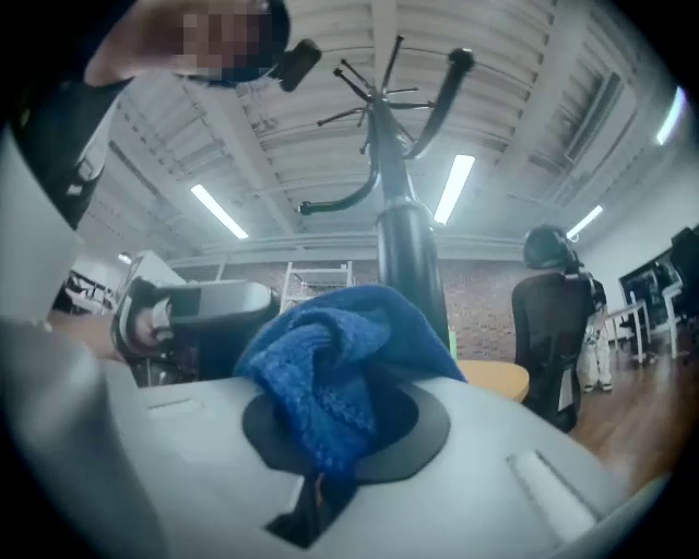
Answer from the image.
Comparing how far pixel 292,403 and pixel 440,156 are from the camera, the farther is pixel 440,156.
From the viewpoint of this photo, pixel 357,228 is 3.25 m away.
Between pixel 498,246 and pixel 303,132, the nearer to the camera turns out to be pixel 303,132.
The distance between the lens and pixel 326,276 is 2.68 m.
